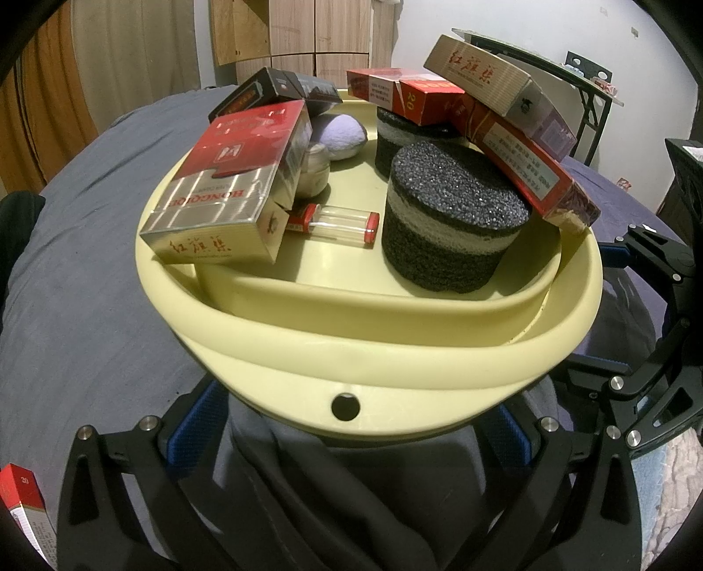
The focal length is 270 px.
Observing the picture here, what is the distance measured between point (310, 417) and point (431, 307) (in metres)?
0.048

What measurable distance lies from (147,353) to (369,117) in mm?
263

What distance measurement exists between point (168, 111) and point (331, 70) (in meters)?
1.534

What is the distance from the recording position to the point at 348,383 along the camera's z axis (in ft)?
0.222

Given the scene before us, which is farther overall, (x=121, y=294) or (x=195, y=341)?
(x=121, y=294)

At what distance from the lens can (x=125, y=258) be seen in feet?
0.487

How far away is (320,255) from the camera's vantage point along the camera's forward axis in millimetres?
142

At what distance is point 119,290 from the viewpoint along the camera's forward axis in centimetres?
13.5

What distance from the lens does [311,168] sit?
0.133 metres

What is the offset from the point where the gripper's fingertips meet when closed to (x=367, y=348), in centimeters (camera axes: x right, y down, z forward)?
(0.5, -2.1, -6.2)

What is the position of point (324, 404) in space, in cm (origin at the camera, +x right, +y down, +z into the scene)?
(-0.7, 2.9, 6.6)

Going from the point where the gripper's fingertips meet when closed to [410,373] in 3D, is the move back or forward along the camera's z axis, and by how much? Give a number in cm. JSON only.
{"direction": "back", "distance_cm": 6.4}

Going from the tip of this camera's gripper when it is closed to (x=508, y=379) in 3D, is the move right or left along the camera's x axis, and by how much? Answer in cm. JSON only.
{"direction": "right", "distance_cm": 4.6}

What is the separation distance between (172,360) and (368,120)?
0.254 m

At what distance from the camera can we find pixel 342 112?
216mm

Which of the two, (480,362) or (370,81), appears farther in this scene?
(370,81)

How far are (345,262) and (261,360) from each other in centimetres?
8.1

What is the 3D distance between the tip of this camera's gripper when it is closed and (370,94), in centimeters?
17.1

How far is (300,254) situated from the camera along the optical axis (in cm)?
14.1

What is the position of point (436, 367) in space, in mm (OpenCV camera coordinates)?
(23, 19, 66)

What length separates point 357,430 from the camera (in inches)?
2.48

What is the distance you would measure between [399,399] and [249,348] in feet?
0.142

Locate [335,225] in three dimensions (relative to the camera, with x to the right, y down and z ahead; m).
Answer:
(-0.008, -0.037, 0.144)

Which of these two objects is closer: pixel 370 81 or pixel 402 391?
pixel 402 391

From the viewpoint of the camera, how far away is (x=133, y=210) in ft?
0.568
